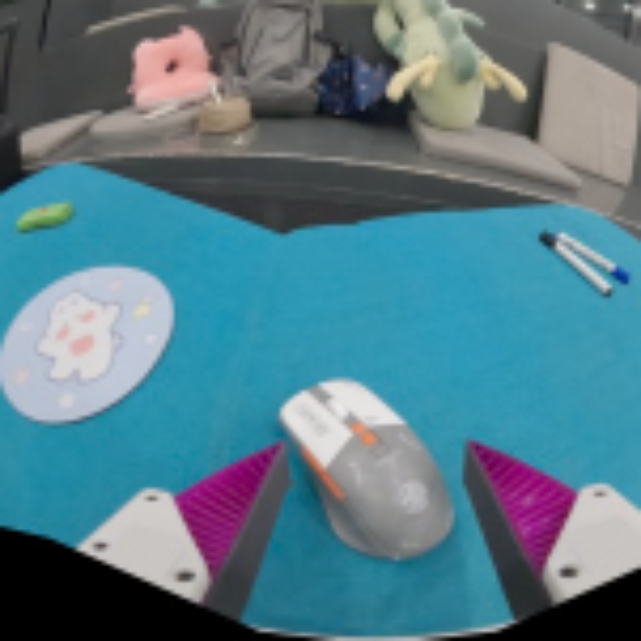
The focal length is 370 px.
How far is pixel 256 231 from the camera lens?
445 mm

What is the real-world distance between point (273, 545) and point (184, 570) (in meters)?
0.128

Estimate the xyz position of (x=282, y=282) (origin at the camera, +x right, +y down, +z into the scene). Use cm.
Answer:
(-3.8, -3.7, 36.5)

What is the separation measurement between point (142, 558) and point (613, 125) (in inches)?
64.14

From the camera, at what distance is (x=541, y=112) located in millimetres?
974

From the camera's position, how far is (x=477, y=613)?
14.3 cm

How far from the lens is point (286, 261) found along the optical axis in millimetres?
394

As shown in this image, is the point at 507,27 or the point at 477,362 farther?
the point at 507,27

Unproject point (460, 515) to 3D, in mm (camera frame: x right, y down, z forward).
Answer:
(81, 121, 193)

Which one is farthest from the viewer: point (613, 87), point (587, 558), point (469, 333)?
point (613, 87)

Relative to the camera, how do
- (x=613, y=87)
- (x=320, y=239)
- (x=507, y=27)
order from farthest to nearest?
(x=507, y=27)
(x=613, y=87)
(x=320, y=239)

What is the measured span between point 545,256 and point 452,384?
313mm

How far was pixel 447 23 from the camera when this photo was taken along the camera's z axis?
27.65 inches

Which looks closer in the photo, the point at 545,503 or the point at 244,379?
the point at 545,503

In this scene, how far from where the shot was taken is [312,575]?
168mm

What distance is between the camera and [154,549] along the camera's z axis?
7.6 centimetres

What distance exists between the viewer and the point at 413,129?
0.936m

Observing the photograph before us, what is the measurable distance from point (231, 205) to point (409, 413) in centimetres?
66.4

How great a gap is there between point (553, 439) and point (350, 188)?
632 millimetres

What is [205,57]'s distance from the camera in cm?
98.5

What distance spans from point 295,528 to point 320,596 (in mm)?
44

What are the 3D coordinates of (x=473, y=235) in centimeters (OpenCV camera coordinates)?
(21.1, -11.9, 47.8)

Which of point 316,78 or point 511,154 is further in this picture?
point 316,78
